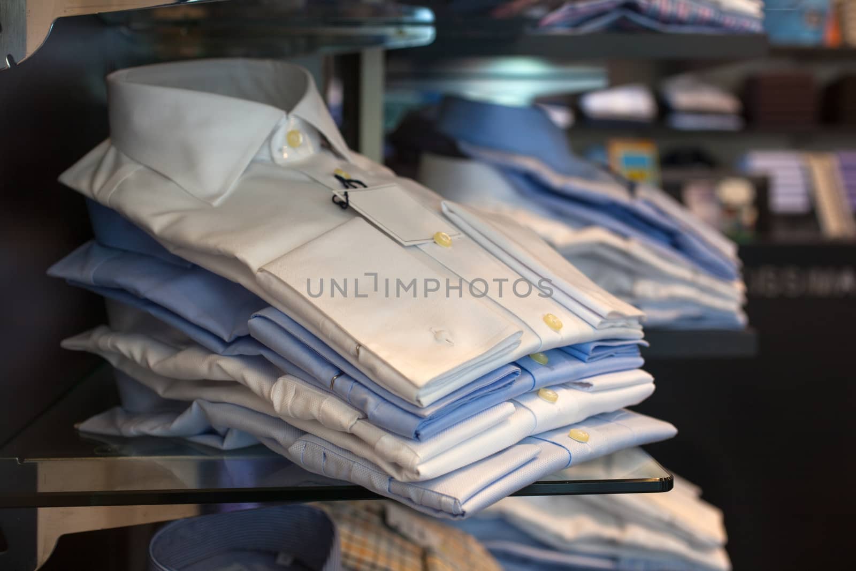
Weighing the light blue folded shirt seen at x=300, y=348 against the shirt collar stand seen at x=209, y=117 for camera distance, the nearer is the light blue folded shirt.
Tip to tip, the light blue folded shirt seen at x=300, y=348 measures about 36.1cm.
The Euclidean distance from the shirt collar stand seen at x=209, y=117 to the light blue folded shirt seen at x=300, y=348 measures 19.3cm.
